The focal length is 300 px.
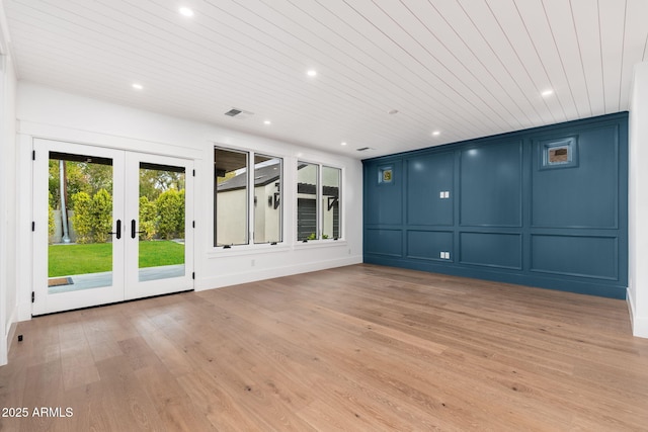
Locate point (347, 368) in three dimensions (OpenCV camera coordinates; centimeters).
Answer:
(19, 119, 231)

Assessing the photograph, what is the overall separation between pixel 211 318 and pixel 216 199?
219 cm

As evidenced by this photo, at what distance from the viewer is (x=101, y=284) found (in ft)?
12.8

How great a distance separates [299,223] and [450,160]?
3.47 meters

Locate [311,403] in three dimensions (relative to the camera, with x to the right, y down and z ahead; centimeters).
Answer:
(-8, 119, 188)

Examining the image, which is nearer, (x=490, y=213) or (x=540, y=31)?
(x=540, y=31)

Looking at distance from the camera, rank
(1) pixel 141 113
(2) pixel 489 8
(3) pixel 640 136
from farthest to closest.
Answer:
(1) pixel 141 113 → (3) pixel 640 136 → (2) pixel 489 8

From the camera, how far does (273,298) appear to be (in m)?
4.32

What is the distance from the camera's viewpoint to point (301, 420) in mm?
1721

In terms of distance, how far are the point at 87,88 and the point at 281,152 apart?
313 centimetres

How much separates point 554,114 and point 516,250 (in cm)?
232

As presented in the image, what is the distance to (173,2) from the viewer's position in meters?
2.12

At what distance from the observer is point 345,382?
2.12 metres

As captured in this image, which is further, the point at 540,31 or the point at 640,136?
the point at 640,136

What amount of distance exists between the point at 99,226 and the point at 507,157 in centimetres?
665

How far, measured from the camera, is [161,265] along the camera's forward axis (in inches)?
176

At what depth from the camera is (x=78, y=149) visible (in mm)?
3748

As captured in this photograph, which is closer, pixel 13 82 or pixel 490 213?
pixel 13 82

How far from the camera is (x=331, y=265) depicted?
6992mm

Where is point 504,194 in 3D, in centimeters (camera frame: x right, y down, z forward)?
(335, -39, 551)

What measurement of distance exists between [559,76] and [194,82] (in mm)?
4046

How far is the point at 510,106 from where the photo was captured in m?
4.14

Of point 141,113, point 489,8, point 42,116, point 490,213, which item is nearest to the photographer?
point 489,8
